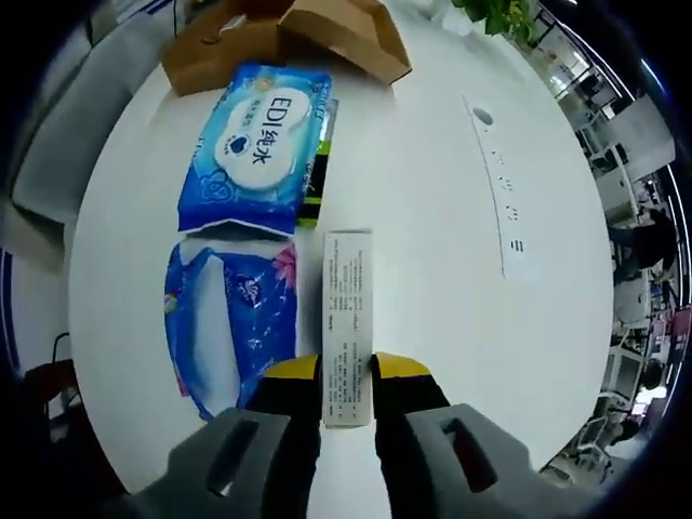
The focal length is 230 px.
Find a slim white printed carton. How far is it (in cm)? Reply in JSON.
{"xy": [348, 308], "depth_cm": 12.7}
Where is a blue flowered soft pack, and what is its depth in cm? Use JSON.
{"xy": [230, 314], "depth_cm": 11.3}
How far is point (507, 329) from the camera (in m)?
0.202
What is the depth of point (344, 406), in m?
0.104
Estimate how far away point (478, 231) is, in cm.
21.6
